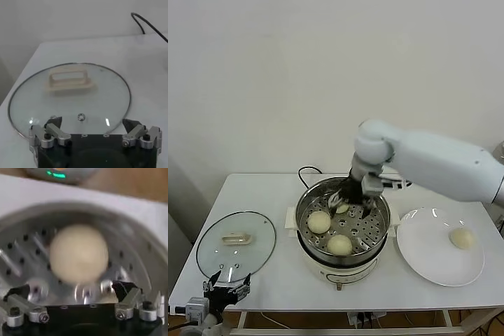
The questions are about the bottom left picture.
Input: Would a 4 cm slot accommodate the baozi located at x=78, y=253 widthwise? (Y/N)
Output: N
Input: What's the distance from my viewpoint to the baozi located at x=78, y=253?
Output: Approx. 23.4 cm
